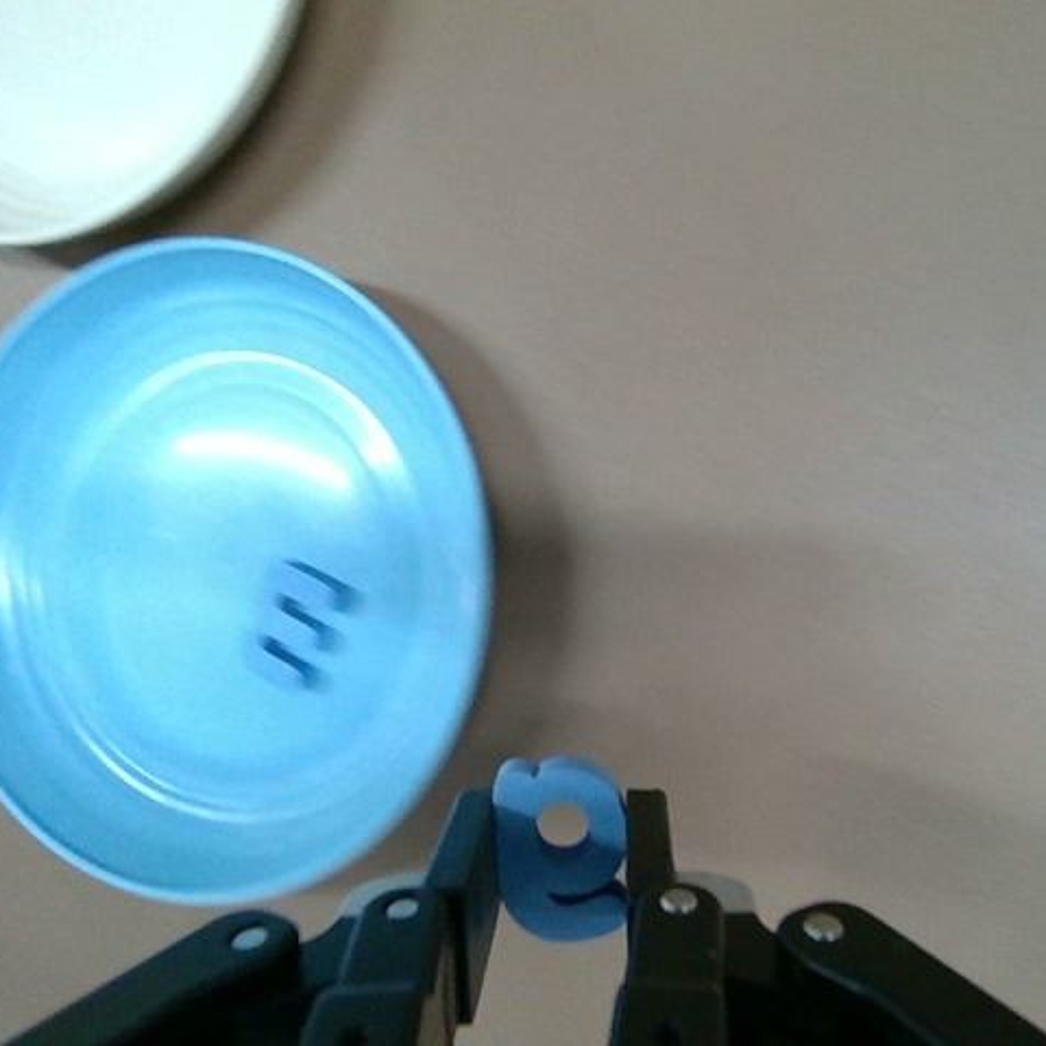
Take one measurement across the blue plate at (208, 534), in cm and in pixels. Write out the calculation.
True span ~ 20.0 cm
Opposite edges: (190, 241), (222, 903)
Apparent span = sqrt((222 - 190)**2 + (903 - 241)**2) = 663 px
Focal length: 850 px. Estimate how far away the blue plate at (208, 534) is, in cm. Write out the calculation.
Depth = focal length * true span / apparent span = 850 * 20.0 / 663 = 25.6 cm
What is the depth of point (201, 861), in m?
0.256
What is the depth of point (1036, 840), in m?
0.224
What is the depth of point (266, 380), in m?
0.276
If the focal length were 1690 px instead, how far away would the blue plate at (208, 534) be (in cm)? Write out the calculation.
Depth = focal length * true span / apparent span = 1690 * 20.0 / 663 = 51.0 cm
